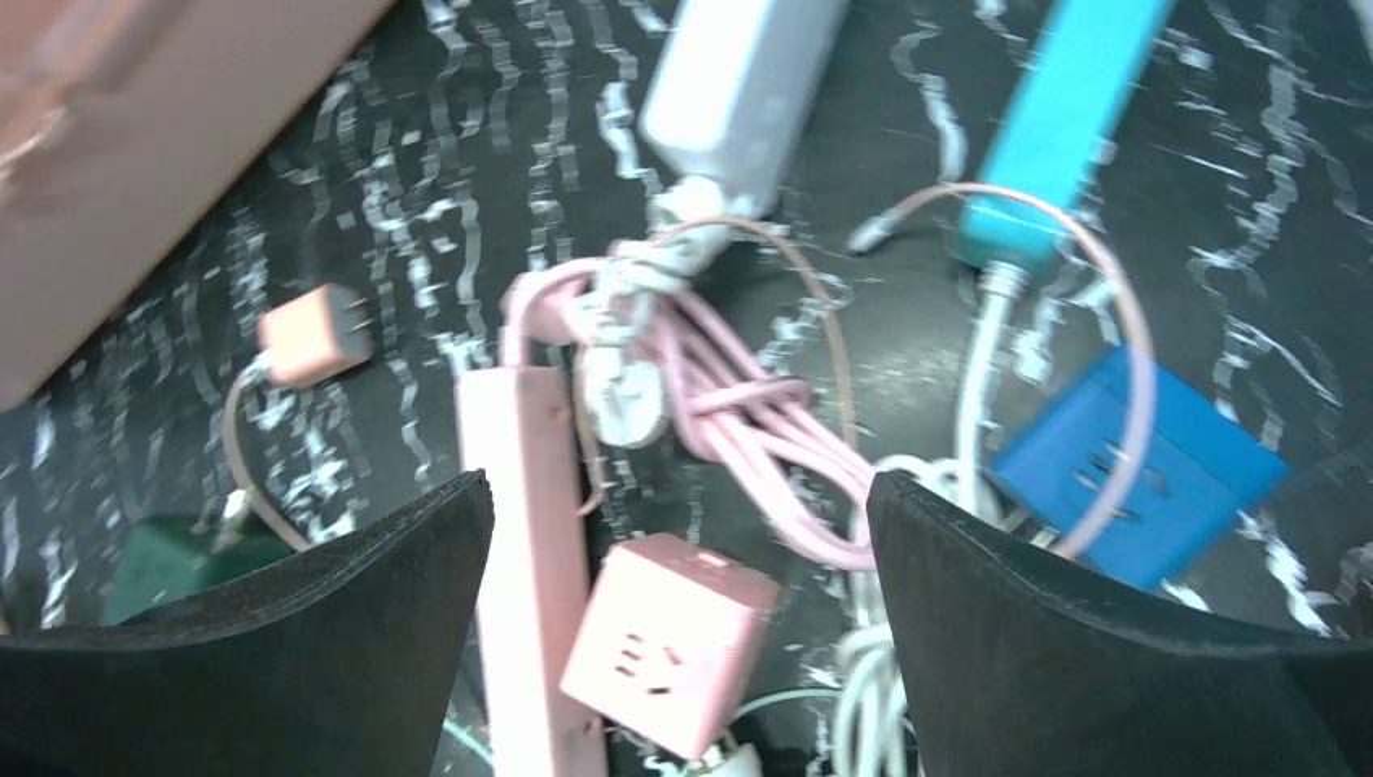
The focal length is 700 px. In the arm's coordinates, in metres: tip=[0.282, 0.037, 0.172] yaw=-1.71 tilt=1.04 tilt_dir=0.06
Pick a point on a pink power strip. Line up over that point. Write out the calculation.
Pink power strip: at (512, 397)
Going straight down, the gripper lands at: (781, 487)
Offset right in the image ≈ -0.104 m
Offset up in the image ≈ 0.038 m
Image right, in the arm's axes = (cos(yaw), sin(yaw)) = (cos(-1.71), sin(-1.71)) = (-0.139, -0.990)
Image up, in the arm's axes = (-sin(yaw), cos(yaw)) = (0.990, -0.139)
Move = offset right × image right + offset up × image up = -0.104 × (-0.139, -0.990) + 0.038 × (0.990, -0.139) = (0.052, 0.098) m
New position = tip + move = (0.282, 0.037) + (0.052, 0.098) = (0.334, 0.135) m
Distance to move = √(0.052² + 0.098²) = 0.111 m
Already lined up (within 0.02 m)? 0.111 ≥ 0.02, so no
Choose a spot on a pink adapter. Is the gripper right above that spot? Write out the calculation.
Pink adapter: at (679, 611)
Going straight down, the gripper lands at: (781, 487)
Offset right in the image ≈ -0.035 m
Offset up in the image ≈ -0.043 m
Image right, in the arm's axes = (cos(yaw), sin(yaw)) = (cos(-1.71), sin(-1.71)) = (-0.139, -0.990)
Image up, in the arm's axes = (-sin(yaw), cos(yaw)) = (0.990, -0.139)
Move = offset right × image right + offset up × image up = -0.035 × (-0.139, -0.990) + (-0.043) × (0.990, -0.139) = (-0.038, 0.041) m
New position = tip + move = (0.282, 0.037) + (-0.038, 0.041) = (0.244, 0.078) m
Distance to move = √((-0.038)² + 0.041²) = 0.056 m
Lined up (within 0.02 m)? 0.056 ≥ 0.02, so no
